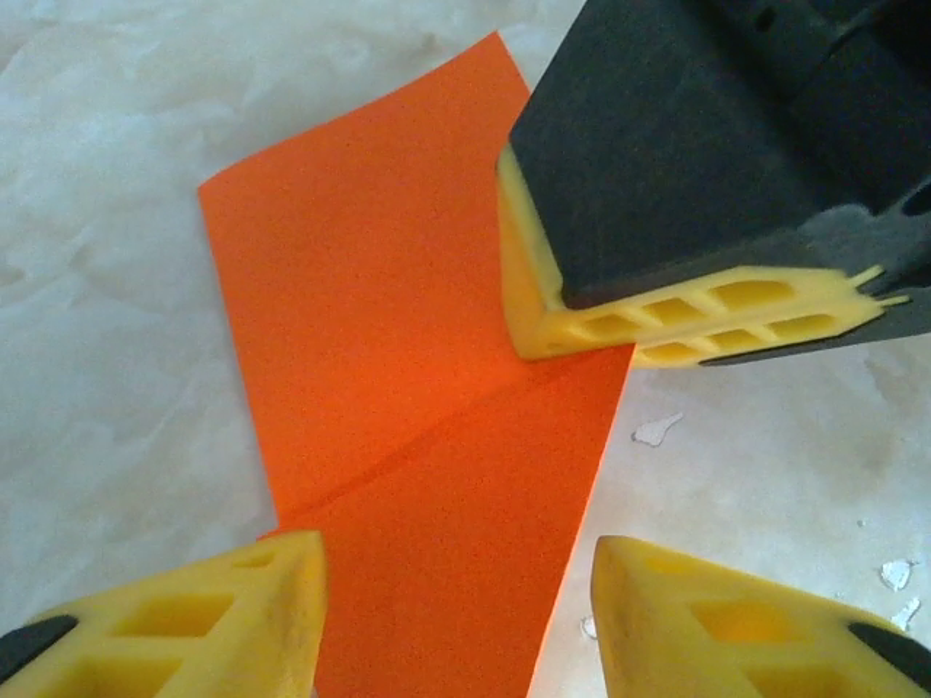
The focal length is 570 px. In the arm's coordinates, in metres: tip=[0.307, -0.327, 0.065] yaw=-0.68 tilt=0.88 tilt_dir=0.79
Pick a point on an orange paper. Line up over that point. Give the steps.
Orange paper: pixel (441, 457)
Where the gripper would land: (438, 575)
Offset right in the picture ≈ 0.000 m
Offset up in the picture ≈ 0.028 m
Picture right, in the arm's axes = (cos(yaw), sin(yaw)) = (cos(-0.68), sin(-0.68)) = (0.778, -0.629)
Picture up, in the arm's axes = (-sin(yaw), cos(yaw)) = (0.629, 0.778)
Move = offset right × picture right + offset up × picture up = 0.000 × (0.778, -0.629) + 0.028 × (0.629, 0.778) = (0.018, 0.022) m
Target = tip + move = (0.307, -0.327) + (0.018, 0.022) = (0.325, -0.305) m
Distance to move = √(0.018² + 0.022²) = 0.028 m
Lined up to begin with (within 0.02 m)? 0.028 ≥ 0.02, so no
